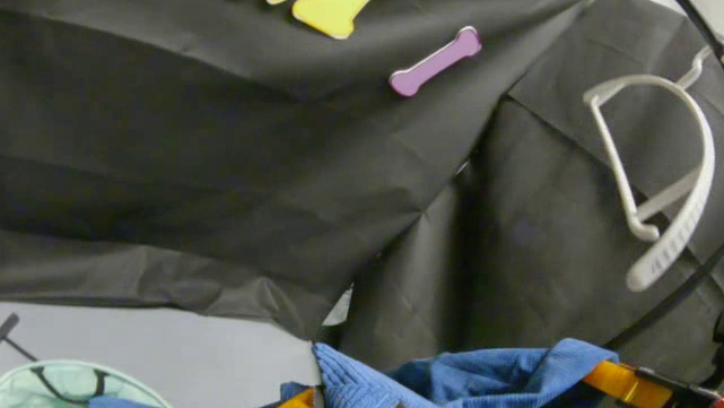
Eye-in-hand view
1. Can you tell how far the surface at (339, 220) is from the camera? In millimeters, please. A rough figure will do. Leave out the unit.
995
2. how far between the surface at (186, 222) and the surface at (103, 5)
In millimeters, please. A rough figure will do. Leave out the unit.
615
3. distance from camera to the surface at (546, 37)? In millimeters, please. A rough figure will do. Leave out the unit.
821
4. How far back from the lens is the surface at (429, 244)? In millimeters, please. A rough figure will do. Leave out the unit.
1045
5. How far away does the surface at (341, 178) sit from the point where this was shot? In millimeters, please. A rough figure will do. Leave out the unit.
894
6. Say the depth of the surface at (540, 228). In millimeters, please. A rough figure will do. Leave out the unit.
805
